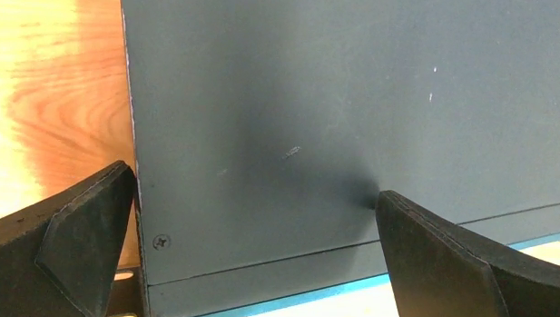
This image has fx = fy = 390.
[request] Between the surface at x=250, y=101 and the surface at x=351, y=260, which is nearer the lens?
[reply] the surface at x=250, y=101
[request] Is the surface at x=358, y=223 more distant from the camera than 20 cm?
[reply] no
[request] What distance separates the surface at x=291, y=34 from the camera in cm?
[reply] roughly 13.2 cm
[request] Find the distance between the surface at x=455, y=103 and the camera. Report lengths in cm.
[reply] roughly 16.2 cm
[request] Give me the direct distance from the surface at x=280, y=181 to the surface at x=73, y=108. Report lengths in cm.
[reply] roughly 8.5 cm
